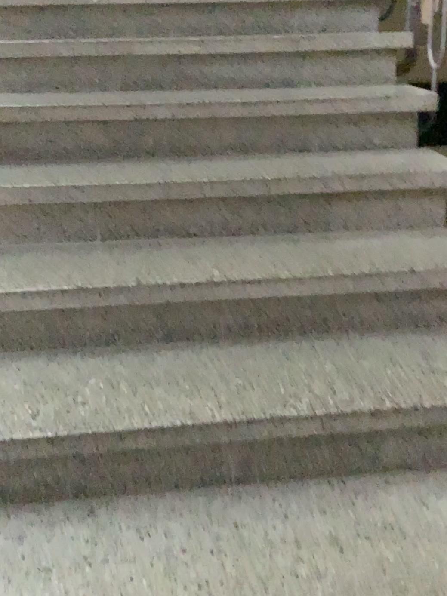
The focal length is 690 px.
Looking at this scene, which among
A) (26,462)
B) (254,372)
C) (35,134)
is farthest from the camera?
(35,134)

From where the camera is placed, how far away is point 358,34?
2207 millimetres

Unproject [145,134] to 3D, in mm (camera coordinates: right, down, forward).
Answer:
(-225, -472, 1964)

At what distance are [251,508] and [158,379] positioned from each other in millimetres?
321

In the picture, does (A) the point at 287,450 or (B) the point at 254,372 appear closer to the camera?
(A) the point at 287,450

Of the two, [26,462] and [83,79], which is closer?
[26,462]

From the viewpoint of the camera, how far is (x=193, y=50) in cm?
217

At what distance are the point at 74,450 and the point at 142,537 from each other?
198 millimetres

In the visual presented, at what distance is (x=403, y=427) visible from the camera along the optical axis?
1306 mm

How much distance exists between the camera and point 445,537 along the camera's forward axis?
1.19m

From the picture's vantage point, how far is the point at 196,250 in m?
1.68

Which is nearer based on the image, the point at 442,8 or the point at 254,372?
the point at 254,372

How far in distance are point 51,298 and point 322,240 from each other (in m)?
0.67

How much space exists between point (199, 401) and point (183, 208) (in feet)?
1.99

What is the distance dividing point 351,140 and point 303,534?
1.17 metres

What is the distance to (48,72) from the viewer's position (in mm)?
2207

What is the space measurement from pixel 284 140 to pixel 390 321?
69 cm

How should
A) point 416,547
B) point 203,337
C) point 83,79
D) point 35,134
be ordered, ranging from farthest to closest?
point 83,79
point 35,134
point 203,337
point 416,547

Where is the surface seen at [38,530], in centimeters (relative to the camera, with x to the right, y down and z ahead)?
(-32, 41, 125)

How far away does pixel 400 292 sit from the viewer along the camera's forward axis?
5.01 feet

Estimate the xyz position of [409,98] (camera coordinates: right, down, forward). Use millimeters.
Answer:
(544, -582, 1957)

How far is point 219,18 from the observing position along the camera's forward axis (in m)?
2.38

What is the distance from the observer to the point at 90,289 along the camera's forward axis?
1477 mm
